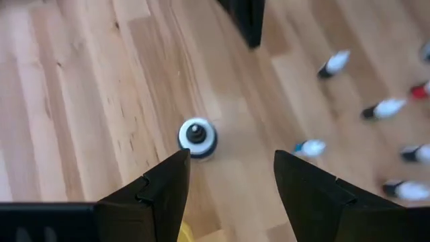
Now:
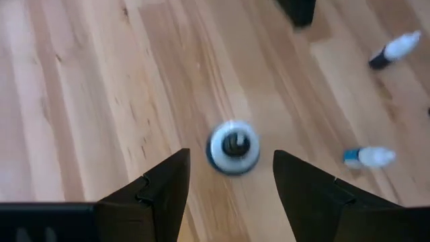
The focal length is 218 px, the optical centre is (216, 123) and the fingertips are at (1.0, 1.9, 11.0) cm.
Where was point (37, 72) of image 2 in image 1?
[40, 76]
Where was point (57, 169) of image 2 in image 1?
[58, 161]
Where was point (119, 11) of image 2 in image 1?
[111, 23]
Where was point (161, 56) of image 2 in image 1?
[147, 64]
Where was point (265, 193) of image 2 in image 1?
[230, 178]
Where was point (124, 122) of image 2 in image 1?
[115, 119]
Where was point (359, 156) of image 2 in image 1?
[304, 147]
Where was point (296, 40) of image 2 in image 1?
[260, 54]
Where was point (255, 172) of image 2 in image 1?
[222, 160]
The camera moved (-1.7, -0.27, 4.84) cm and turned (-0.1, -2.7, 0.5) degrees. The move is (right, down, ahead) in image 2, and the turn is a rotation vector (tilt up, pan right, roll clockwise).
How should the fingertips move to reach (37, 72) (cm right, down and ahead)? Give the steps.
In image 1: (40, 76)
Lens distortion: small, but the shift is too small to rely on once the turn is undone
Estimated depth ≈ 23.1 cm
Right of the camera ≈ -19.2 cm
Down from the camera ≈ -5.4 cm
From the fingertips = (right, down, depth) − fingertips = (-19.2, -5.4, 23.1) − (1.0, 1.9, 11.0) = (-20.2, -7.3, 12.1) cm
Between the fingers? no
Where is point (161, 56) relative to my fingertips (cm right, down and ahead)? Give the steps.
In image 1: (147, 64)
Lens distortion: small
Without the rotation = (147, 64) rotated by (0.1, 2.7, -0.5) degrees = (158, 65)
Shift in y = 65 − 56 = 9 px, too small to triangulate
Estimated depth ≈ 23.5 cm
Right of the camera = (x − centre x) × depth / focal length = (161 − 216) × 23.5 / 218 = -5.9 cm
Down from the camera = (y − centre y) × depth / focal length = (56 − 123) × 23.5 / 218 = -7.2 cm
From the fingertips = (right, down, depth) − fingertips = (-5.9, -7.2, 23.5) − (1.0, 1.9, 11.0) = (-6.9, -9.1, 12.5) cm
Between the fingers? no
